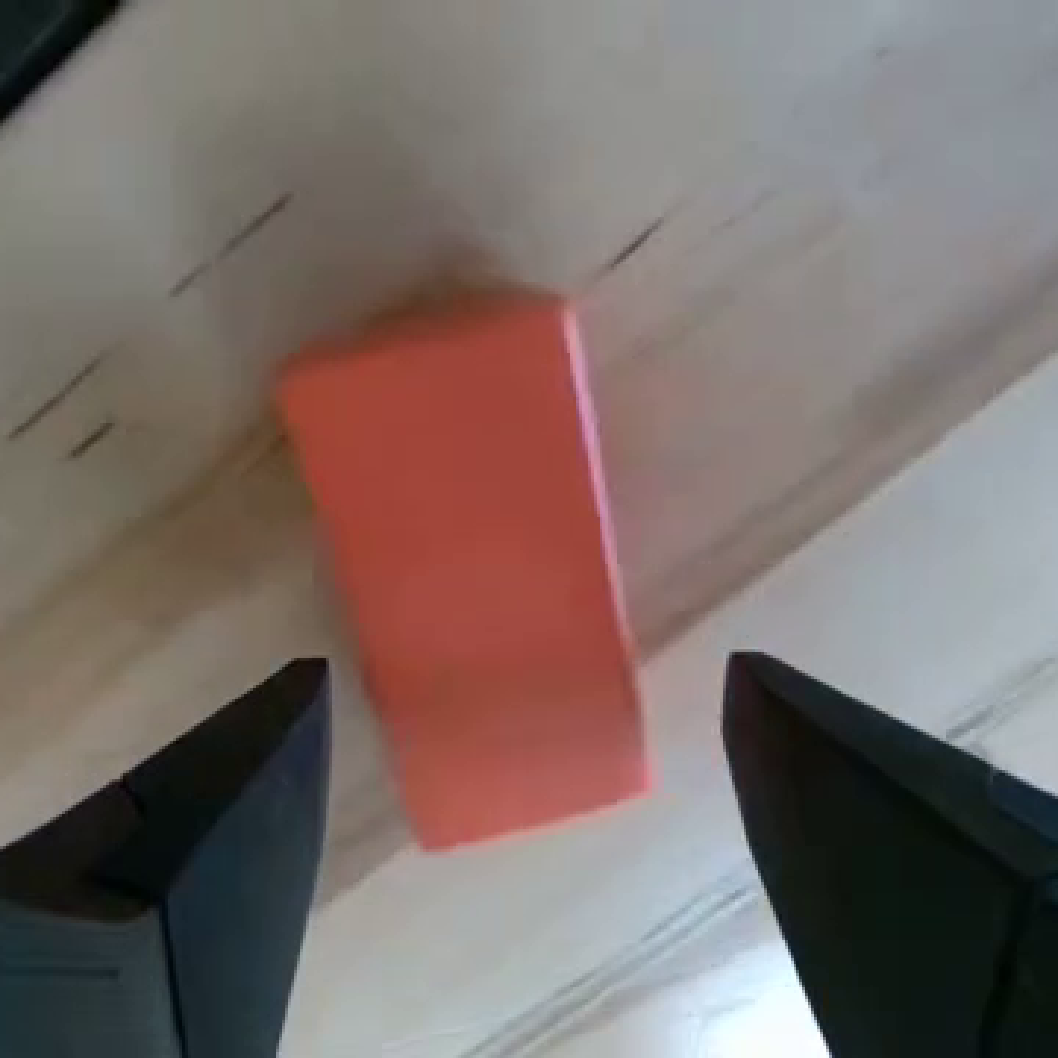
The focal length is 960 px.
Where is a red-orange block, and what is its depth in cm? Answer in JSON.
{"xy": [439, 407], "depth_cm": 9.2}
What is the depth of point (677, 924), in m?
0.142
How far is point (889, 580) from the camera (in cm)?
12.4
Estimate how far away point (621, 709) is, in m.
0.108
